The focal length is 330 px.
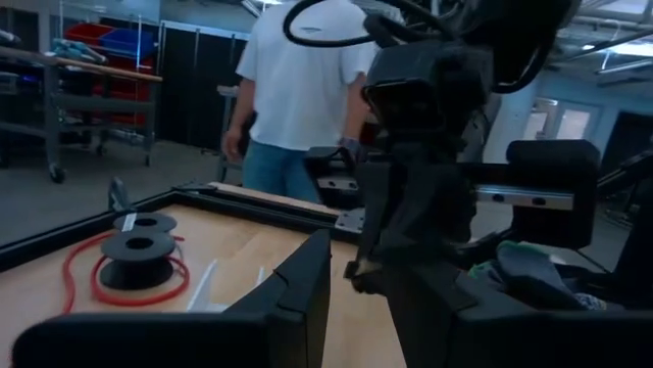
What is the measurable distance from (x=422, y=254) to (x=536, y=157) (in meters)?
0.12

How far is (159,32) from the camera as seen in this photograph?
14.152ft

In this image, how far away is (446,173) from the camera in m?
0.19

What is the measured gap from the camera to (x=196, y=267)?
1.233 feet

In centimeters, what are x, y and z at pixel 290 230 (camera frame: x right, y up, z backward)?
(-6.2, -7.1, -53.7)

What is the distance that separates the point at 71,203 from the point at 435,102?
2.77m

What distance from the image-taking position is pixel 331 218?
0.58 meters

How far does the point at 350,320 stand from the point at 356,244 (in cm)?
19.6

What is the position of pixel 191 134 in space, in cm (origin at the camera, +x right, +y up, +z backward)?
(-185.0, 70.4, -443.5)

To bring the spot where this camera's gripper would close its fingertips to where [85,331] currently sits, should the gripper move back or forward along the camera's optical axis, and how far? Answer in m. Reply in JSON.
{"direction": "back", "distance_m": 0.075}

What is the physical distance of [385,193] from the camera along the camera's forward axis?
0.687ft

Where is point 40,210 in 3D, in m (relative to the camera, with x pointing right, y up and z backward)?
(-1.842, -0.149, -2.086)

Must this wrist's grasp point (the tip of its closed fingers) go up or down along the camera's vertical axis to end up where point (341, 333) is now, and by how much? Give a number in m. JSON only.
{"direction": "down", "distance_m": 0.118}

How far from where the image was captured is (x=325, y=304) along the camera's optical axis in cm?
8.8

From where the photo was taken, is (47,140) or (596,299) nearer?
(596,299)

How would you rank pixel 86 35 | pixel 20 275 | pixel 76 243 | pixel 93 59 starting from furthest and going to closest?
pixel 86 35 → pixel 93 59 → pixel 76 243 → pixel 20 275

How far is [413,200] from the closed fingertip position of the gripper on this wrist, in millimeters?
96

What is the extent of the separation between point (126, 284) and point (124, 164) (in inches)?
145.19

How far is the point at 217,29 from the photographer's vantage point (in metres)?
4.41

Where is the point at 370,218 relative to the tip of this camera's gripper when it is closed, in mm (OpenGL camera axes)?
(16, 0, -95)

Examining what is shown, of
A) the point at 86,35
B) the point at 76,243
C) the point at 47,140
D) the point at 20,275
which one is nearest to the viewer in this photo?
the point at 20,275

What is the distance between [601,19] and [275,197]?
17.720 ft

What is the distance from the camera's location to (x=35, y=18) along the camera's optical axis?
4177 millimetres

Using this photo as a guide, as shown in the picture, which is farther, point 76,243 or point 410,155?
point 76,243

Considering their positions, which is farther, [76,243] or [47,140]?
[47,140]

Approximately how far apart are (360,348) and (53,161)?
329.6cm

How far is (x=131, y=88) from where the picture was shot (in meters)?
3.50
